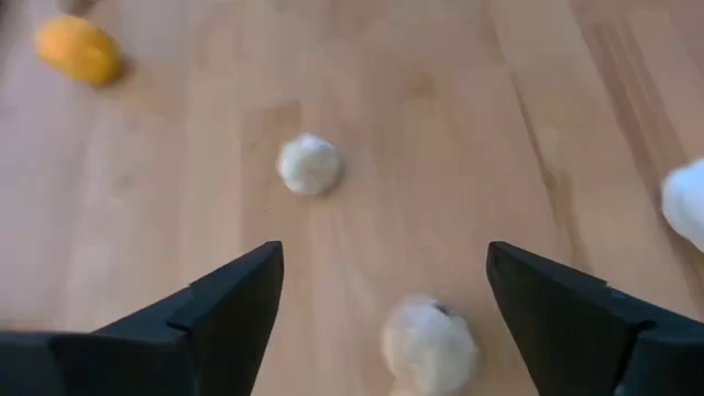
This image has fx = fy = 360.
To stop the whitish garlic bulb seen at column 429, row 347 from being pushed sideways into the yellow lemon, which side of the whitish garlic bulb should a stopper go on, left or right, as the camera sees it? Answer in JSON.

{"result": "left"}

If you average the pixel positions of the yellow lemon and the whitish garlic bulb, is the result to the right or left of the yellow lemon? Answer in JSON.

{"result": "right"}

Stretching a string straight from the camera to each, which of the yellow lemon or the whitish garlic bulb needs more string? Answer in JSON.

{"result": "the yellow lemon"}

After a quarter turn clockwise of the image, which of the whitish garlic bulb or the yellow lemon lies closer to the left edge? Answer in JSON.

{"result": "the whitish garlic bulb"}

